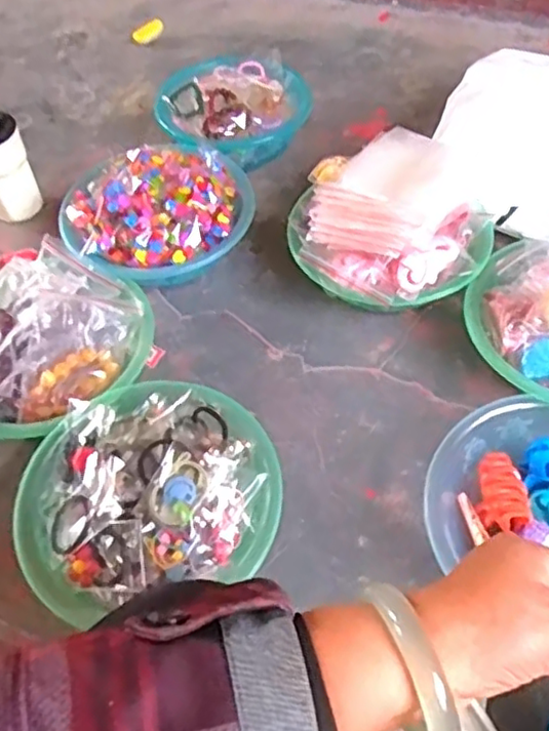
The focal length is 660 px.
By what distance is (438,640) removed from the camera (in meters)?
0.281

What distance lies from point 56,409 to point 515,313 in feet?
1.608

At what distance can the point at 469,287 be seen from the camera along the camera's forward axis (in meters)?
0.734

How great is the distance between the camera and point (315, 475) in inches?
27.21

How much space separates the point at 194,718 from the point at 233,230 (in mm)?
624

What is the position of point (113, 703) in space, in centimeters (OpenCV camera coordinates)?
(-6.2, 13.0, 26.2)

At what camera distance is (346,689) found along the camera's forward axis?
27.2 cm

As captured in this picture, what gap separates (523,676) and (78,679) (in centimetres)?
18.5

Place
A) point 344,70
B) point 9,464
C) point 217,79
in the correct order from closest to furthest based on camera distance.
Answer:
point 9,464, point 217,79, point 344,70

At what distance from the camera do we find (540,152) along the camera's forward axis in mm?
853

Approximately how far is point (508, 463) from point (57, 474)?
43.6 centimetres

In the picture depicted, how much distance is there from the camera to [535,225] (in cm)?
86.6

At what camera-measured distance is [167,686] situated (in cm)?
26.7

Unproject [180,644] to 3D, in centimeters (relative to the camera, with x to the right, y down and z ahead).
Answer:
(-3.9, 11.5, 27.8)

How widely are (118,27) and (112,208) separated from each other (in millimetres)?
620

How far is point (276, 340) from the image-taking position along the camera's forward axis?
2.593ft

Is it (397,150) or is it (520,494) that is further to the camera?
(397,150)

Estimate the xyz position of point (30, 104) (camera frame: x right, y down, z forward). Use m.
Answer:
(-0.420, -0.450, 1.137)

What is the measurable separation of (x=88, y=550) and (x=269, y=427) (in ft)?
0.742

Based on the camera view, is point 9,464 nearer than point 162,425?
No

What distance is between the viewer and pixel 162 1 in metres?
1.312

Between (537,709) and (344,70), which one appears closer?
(537,709)

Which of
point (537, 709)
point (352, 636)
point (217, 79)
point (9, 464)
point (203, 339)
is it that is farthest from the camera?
point (217, 79)
